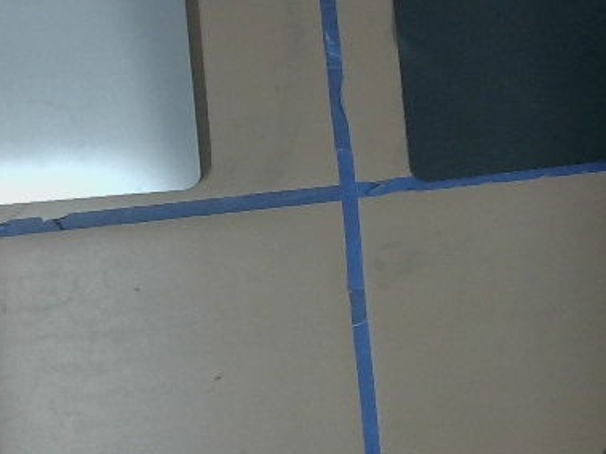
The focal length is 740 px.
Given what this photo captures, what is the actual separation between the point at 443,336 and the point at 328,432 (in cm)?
9.7

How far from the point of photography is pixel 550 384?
0.481 m

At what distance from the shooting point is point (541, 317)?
47.5 centimetres

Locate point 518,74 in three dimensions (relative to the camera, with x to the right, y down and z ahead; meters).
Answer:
(0.134, -0.095, 0.451)

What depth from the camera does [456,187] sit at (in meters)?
0.463

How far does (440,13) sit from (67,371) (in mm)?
325

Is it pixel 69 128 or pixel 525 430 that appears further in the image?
pixel 525 430

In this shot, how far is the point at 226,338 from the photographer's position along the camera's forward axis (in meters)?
0.477

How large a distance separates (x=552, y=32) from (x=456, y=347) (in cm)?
20.7

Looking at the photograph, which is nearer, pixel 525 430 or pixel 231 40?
pixel 231 40

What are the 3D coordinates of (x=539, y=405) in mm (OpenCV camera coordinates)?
(154, 116, 483)

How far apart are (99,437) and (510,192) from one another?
307 millimetres

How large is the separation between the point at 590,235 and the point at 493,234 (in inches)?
2.47

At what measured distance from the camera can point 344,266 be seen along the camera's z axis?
471 millimetres

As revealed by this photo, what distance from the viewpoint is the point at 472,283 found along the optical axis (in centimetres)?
47.2

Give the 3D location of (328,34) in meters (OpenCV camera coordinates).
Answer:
(0.016, -0.119, 0.451)

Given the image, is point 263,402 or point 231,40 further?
point 263,402

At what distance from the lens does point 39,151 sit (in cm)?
45.6

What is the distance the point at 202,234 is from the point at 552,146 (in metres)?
0.227

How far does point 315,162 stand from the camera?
0.461 m

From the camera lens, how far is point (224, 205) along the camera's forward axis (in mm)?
465
